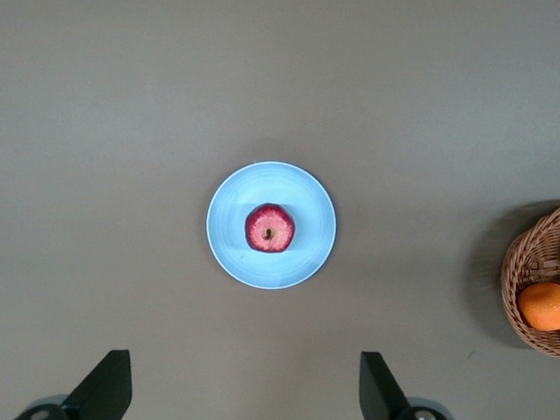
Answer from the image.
Input: Is the blue plate @ x=264, y=182's width under 30 cm? Write 1 for yes and 0 for no.
Output: 1
Input: Teleop here, how wide is the apple @ x=269, y=226 so I can set the jaws? Give it in centimetres.
Output: 7.0
